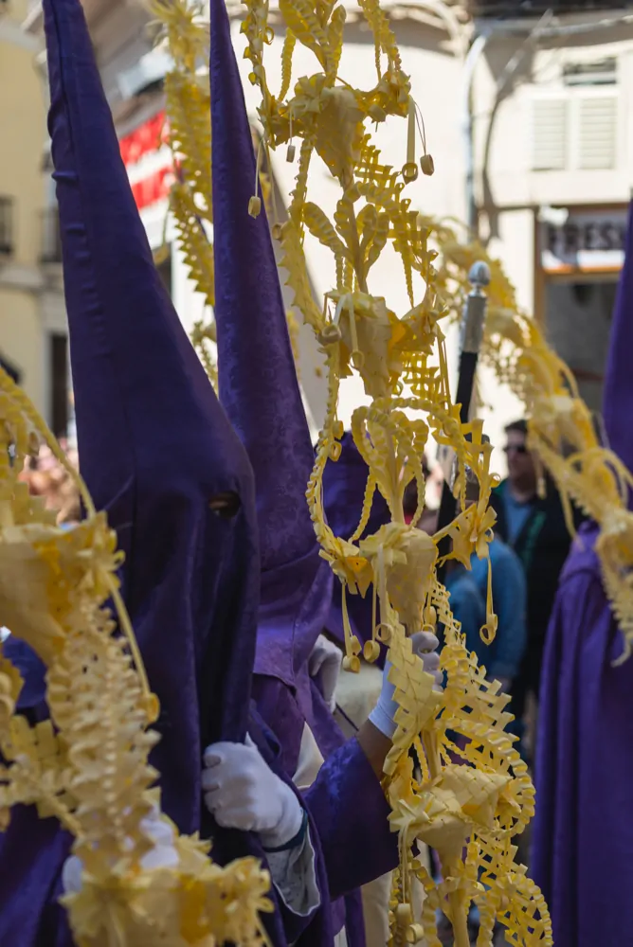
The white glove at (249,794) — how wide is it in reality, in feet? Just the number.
0.3

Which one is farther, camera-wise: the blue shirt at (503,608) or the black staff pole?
blue shirt

